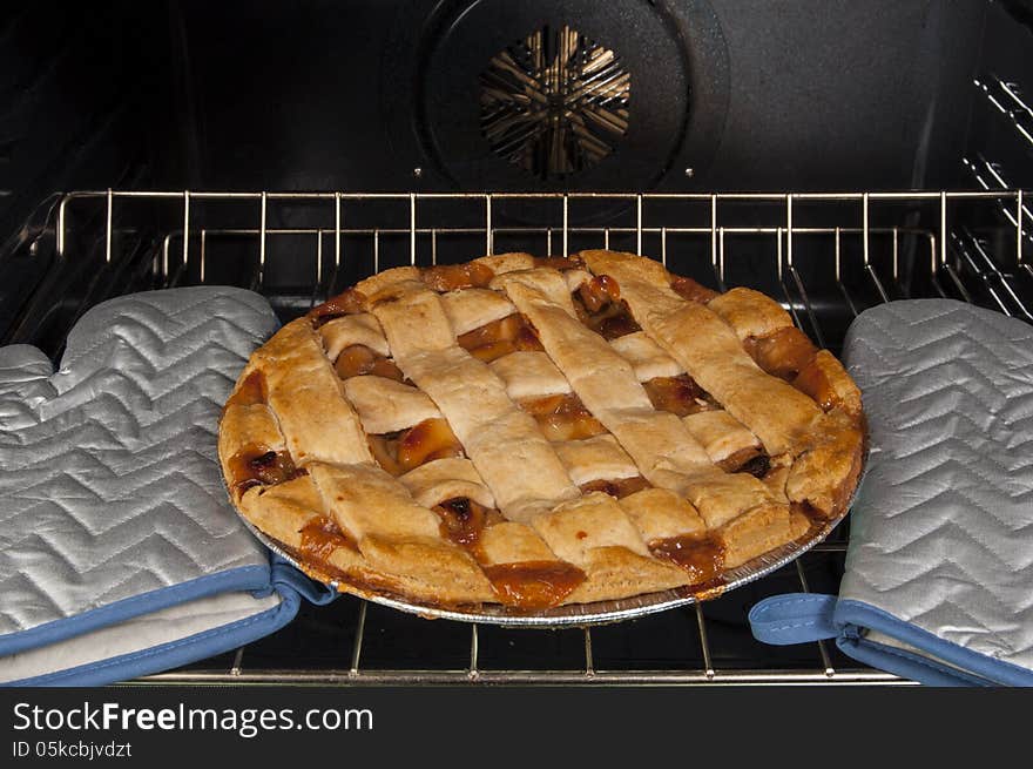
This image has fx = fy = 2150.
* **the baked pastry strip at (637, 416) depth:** 0.84 meters
